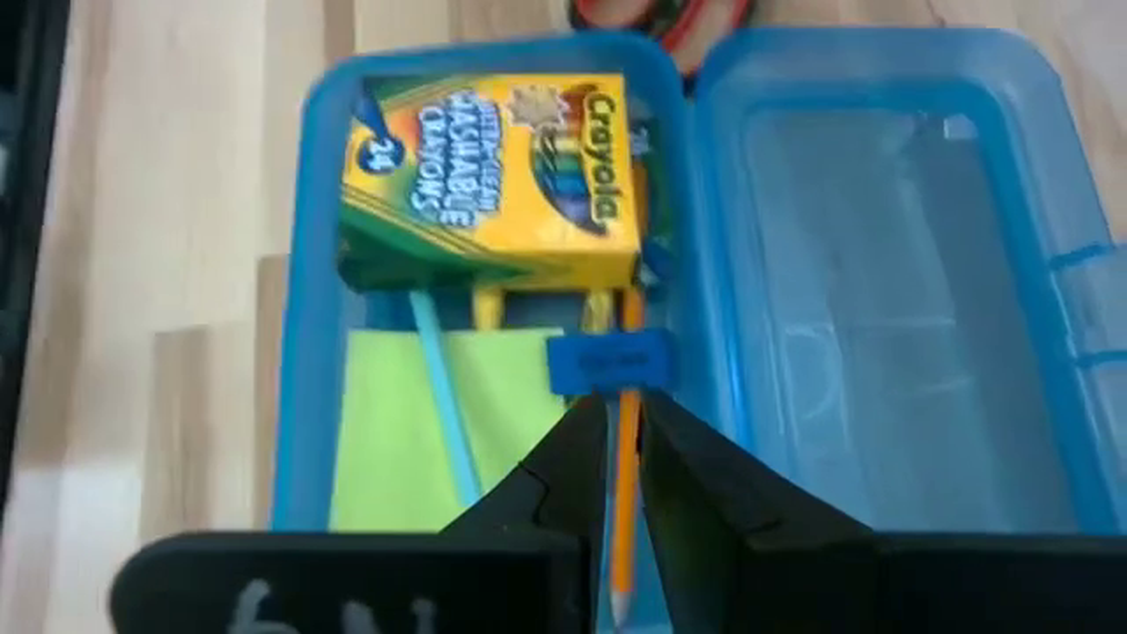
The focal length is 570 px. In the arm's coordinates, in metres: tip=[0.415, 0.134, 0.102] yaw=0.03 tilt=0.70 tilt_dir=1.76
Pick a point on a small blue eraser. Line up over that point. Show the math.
Small blue eraser: at (611, 360)
Spot straight below the gripper: (635, 461)
Gap right in the picture ≈ -0.006 m
Gap up in the picture ≈ 0.032 m
Picture right, in the arm's axes = (cos(yaw), sin(yaw)) = (cos(0.03), sin(0.03)) = (1.000, 0.030)
Picture up, in the arm's axes = (-sin(yaw), cos(yaw)) = (-0.030, 1.000)
Move = gap right × picture right + gap up × picture up = -0.006 × (1.000, 0.030) + 0.032 × (-0.030, 1.000) = (-0.007, 0.032) m
New position = tip + move = (0.415, 0.134) + (-0.007, 0.032) = (0.408, 0.166) m
Length of the move = √((-0.007)² + 0.032²) = 0.033 m
Lined up already (within 0.02 m)? 0.033 ≥ 0.02, so no
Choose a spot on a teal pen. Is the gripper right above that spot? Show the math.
Teal pen: at (442, 414)
Spot straight below the gripper: (635, 461)
Gap right in the picture ≈ -0.062 m
Gap up in the picture ≈ 0.014 m
Picture right, in the arm's axes = (cos(yaw), sin(yaw)) = (cos(0.03), sin(0.03)) = (1.000, 0.030)
Picture up, in the arm's axes = (-sin(yaw), cos(yaw)) = (-0.030, 1.000)
Move = gap right × picture right + gap up × picture up = -0.062 × (1.000, 0.030) + 0.014 × (-0.030, 1.000) = (-0.062, 0.012) m
New position = tip + move = (0.415, 0.134) + (-0.062, 0.012) = (0.353, 0.146) m
Length of the move = √((-0.062)² + 0.012²) = 0.063 m
Lined up (within 0.02 m)? 0.063 ≥ 0.02, so no
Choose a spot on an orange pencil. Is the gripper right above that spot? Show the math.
Orange pencil: at (620, 530)
Spot straight below the gripper: (635, 461)
Gap right in the picture ≈ -0.005 m
Gap up in the picture ≈ -0.023 m
Picture right, in the arm's axes = (cos(yaw), sin(yaw)) = (cos(0.03), sin(0.03)) = (1.000, 0.030)
Picture up, in the arm's axes = (-sin(yaw), cos(yaw)) = (-0.030, 1.000)
Move = gap right × picture right + gap up × picture up = -0.005 × (1.000, 0.030) + (-0.023) × (-0.030, 1.000) = (-0.004, -0.023) m
New position = tip + move = (0.415, 0.134) + (-0.004, -0.023) = (0.411, 0.111) m
Length of the move = √((-0.004)² + (-0.023)²) = 0.023 m
Lined up (within 0.02 m)? 0.023 ≥ 0.02, so no
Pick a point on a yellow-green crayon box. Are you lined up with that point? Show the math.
Yellow-green crayon box: at (485, 176)
Spot straight below the gripper: (635, 461)
Gap right in the picture ≈ -0.043 m
Gap up in the picture ≈ 0.085 m
Picture right, in the arm's axes = (cos(yaw), sin(yaw)) = (cos(0.03), sin(0.03)) = (1.000, 0.030)
Picture up, in the arm's axes = (-sin(yaw), cos(yaw)) = (-0.030, 1.000)
Move = gap right × picture right + gap up × picture up = -0.043 × (1.000, 0.030) + 0.085 × (-0.030, 1.000) = (-0.046, 0.084) m
New position = tip + move = (0.415, 0.134) + (-0.046, 0.084) = (0.369, 0.218) m
Length of the move = √((-0.046)² + 0.084²) = 0.096 m
Lined up (within 0.02 m)? 0.096 ≥ 0.02, so no
